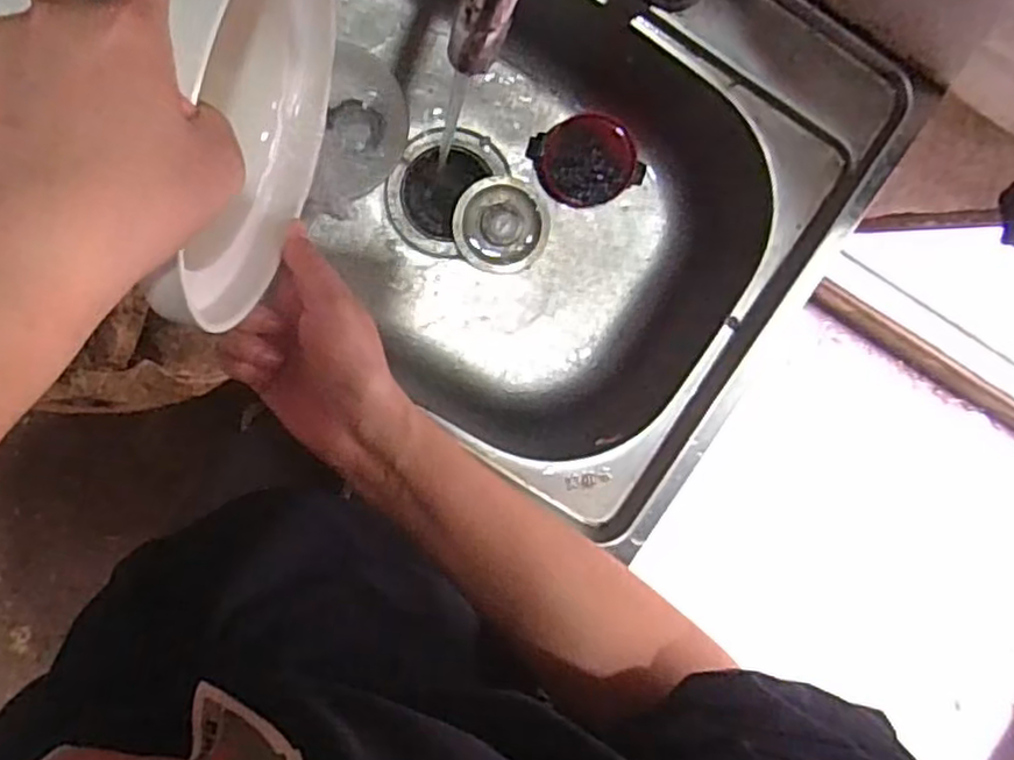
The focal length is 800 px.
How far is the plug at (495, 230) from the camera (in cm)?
70.3
